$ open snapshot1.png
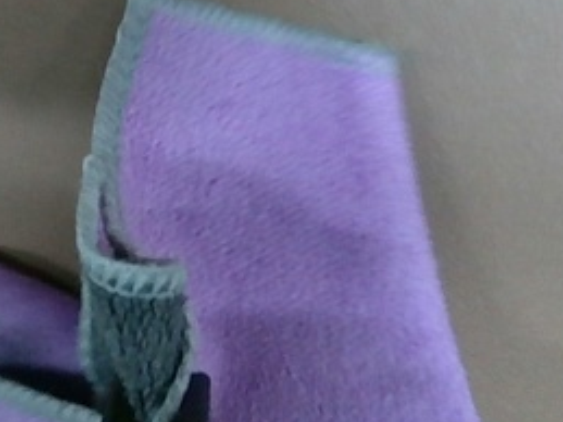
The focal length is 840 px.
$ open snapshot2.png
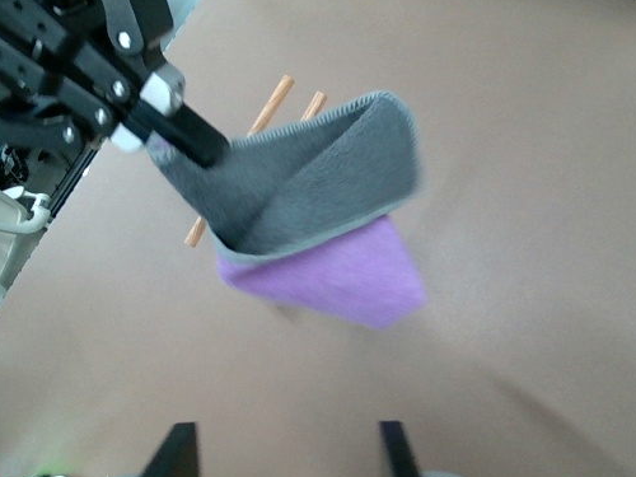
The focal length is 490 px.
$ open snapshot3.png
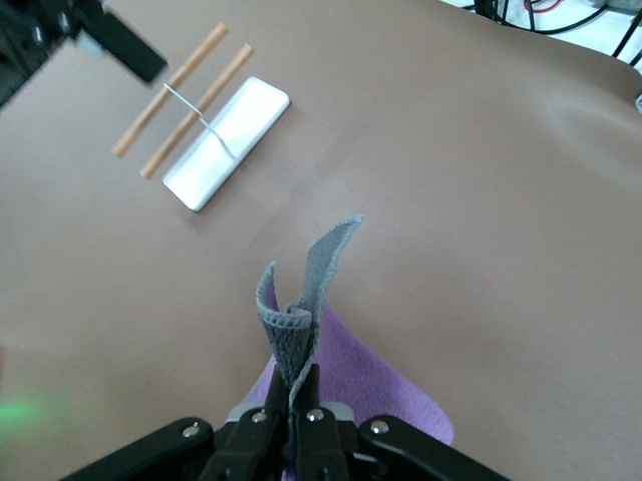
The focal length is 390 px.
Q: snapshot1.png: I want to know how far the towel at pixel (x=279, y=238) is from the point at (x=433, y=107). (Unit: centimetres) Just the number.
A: 5.1
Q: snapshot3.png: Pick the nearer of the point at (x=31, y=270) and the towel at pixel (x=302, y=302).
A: towel at pixel (x=302, y=302)
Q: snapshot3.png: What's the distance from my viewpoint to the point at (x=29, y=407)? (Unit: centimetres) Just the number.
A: 60.1
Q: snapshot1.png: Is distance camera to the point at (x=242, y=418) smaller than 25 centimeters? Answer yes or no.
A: Yes.
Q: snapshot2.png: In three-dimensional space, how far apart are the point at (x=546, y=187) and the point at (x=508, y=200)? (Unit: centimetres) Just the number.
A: 3.8
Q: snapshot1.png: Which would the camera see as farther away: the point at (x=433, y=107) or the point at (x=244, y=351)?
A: point at (x=433, y=107)
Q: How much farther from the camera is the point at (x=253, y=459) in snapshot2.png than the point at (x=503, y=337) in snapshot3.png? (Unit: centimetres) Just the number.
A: 17.8
